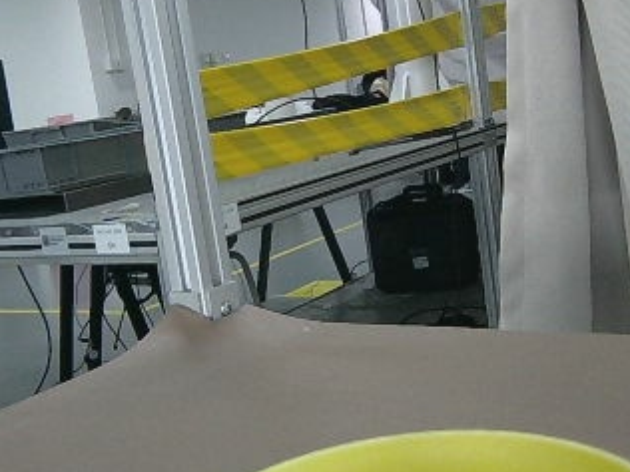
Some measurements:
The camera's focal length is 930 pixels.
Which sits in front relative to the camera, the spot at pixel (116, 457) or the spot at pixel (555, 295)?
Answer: The spot at pixel (116, 457)
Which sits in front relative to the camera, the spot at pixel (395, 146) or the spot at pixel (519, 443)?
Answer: The spot at pixel (519, 443)
